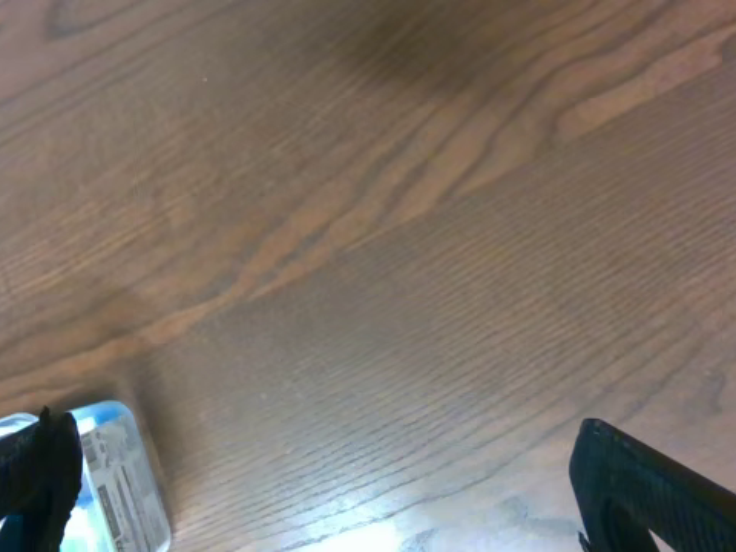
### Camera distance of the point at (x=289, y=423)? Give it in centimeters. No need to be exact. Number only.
33

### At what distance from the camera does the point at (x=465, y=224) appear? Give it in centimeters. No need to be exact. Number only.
32

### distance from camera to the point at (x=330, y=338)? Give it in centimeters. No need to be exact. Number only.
32

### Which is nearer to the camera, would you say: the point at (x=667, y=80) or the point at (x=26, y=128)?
point at (x=667, y=80)

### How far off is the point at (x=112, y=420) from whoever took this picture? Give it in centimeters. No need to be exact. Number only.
32

